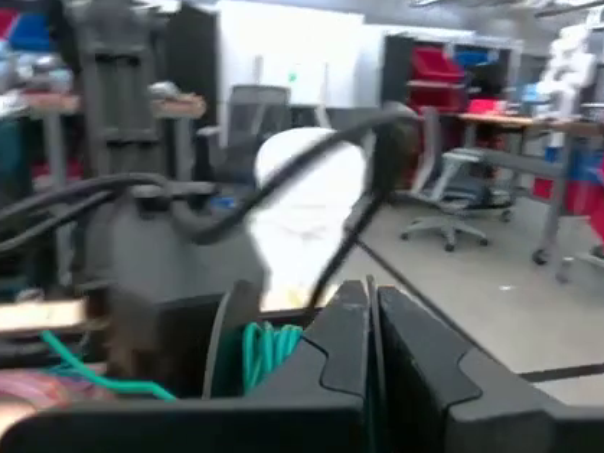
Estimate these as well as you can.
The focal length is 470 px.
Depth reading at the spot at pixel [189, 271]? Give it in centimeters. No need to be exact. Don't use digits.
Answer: twenty centimetres
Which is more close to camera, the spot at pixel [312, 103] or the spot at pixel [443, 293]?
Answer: the spot at pixel [443, 293]
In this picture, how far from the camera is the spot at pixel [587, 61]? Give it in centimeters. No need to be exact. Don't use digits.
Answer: two hundred eighty centimetres
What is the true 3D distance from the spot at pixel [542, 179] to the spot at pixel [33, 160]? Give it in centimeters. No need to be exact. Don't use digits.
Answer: three hundred nineteen centimetres
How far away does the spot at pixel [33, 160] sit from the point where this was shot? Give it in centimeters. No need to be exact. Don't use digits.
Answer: two hundred twenty-four centimetres
